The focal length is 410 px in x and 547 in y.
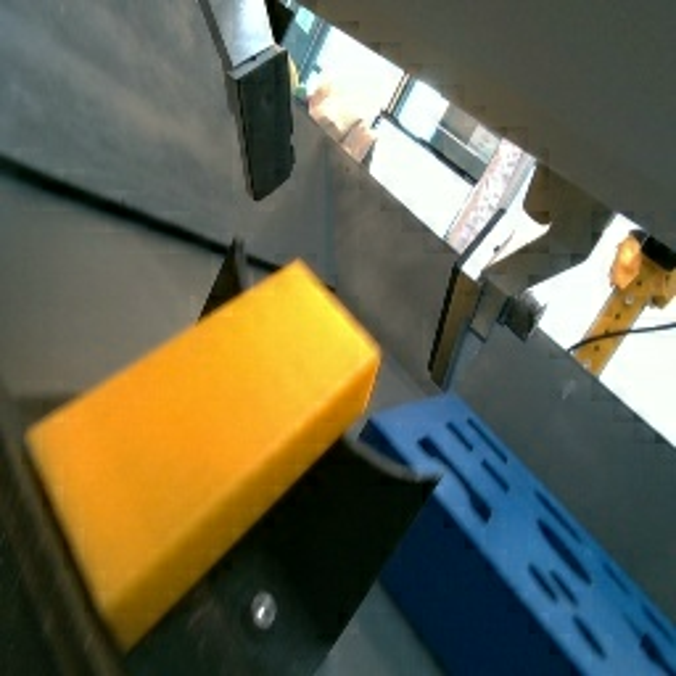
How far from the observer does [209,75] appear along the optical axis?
441 millimetres

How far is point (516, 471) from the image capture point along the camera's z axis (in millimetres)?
356

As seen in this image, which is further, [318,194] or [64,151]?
[318,194]

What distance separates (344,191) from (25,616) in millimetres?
615

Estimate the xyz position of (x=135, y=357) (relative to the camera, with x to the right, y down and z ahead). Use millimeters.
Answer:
(-104, 8, 220)

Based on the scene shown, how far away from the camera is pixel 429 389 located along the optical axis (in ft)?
1.865

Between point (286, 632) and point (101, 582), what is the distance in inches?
3.08

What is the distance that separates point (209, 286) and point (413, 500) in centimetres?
25.7

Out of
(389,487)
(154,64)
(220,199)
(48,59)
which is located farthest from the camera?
(220,199)

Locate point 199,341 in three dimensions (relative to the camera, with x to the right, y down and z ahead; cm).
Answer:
(-4.3, 0.1, 13.7)

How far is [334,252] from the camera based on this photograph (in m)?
0.652

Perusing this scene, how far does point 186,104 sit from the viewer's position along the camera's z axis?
15.85 inches

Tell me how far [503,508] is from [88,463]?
240 millimetres

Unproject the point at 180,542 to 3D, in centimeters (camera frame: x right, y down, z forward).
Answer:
(-3.8, 3.9, 10.4)

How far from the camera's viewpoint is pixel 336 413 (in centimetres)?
14.3

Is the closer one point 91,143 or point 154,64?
point 91,143

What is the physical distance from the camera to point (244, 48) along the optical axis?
0.446 ft

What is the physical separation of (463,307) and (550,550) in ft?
0.702

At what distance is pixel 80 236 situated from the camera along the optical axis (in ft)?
0.887

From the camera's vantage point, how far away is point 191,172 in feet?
1.296

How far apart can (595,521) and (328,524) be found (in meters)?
0.452

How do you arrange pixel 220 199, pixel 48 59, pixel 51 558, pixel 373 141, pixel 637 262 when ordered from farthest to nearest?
1. pixel 373 141
2. pixel 637 262
3. pixel 220 199
4. pixel 48 59
5. pixel 51 558

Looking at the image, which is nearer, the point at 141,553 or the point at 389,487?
the point at 141,553
